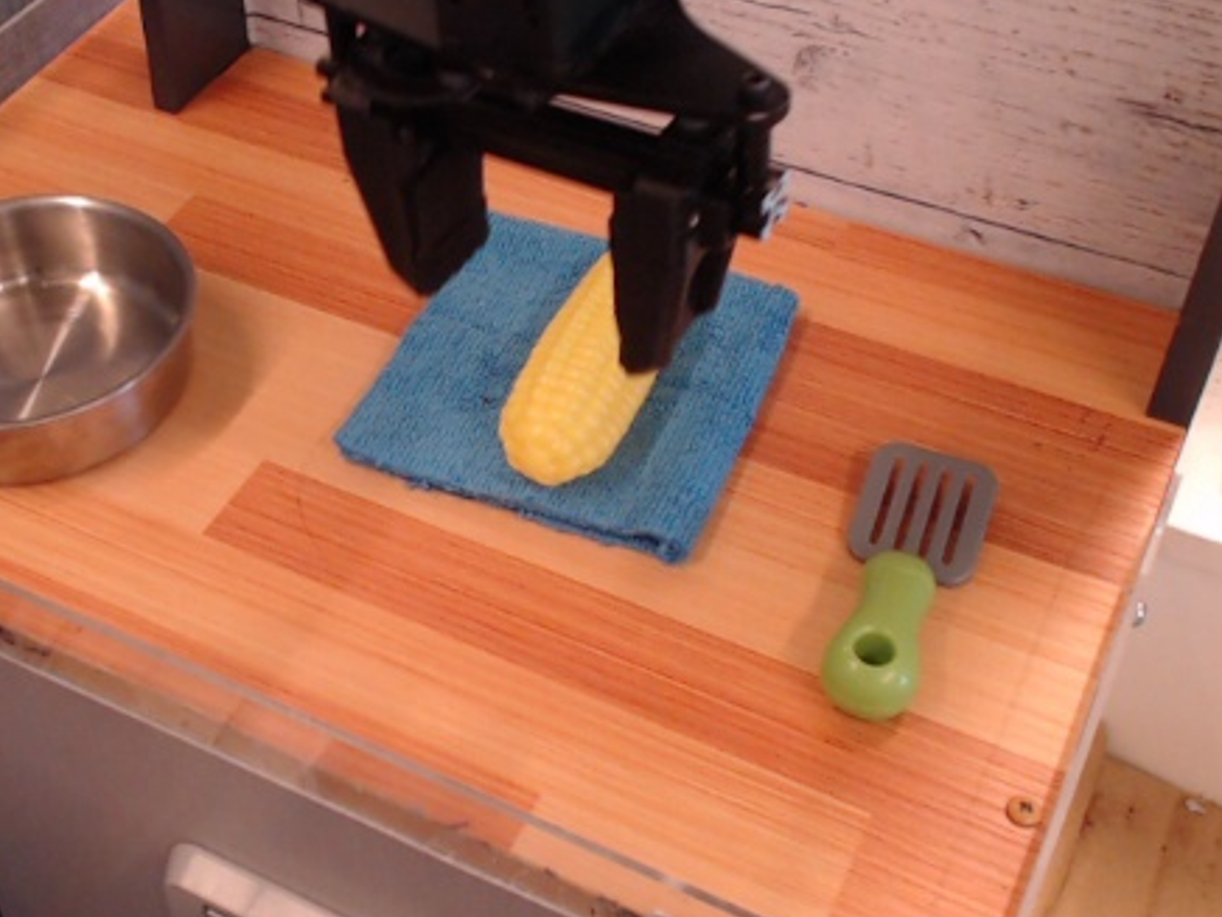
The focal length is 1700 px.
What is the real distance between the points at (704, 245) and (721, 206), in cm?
0.9
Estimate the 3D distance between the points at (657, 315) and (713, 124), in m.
0.038
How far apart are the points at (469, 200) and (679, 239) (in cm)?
7.3
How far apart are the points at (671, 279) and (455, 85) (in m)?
0.061
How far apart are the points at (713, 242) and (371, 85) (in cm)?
7.4
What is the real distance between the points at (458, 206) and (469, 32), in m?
0.063
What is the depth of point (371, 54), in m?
0.333
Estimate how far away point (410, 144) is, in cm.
34.0
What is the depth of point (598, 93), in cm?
30.1
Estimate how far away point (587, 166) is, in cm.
32.2
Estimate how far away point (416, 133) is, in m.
0.341
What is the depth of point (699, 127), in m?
0.308
